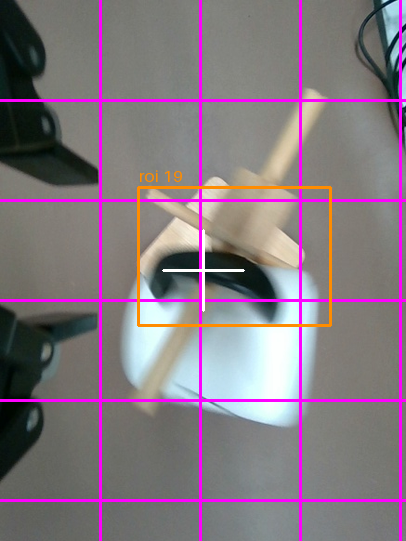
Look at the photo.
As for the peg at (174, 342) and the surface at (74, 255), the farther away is the surface at (74, 255).
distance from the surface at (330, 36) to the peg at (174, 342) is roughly 51.1 centimeters
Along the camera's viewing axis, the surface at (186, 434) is 47.1 centimeters out.
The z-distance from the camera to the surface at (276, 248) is 46.4 centimeters.
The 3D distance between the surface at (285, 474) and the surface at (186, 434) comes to 14.0 centimeters.
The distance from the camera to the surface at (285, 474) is 46.7 centimeters.
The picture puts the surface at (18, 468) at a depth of 47.4 centimeters.
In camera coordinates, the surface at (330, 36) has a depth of 48.3 centimeters.
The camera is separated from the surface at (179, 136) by 48.3 centimeters.
